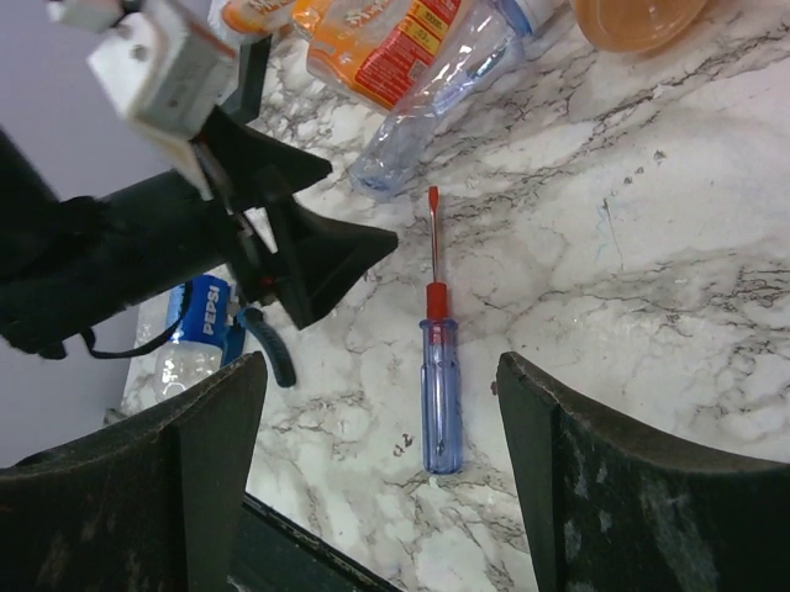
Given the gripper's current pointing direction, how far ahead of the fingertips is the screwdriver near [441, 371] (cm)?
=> Around 7.9 centimeters forward.
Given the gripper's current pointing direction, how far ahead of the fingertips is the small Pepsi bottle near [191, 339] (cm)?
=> Around 21.1 centimeters forward.
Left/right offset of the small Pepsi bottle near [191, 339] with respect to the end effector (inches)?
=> Just about 8.2 inches to the left.
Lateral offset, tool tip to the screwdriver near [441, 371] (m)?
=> It's 0.033 meters to the right.
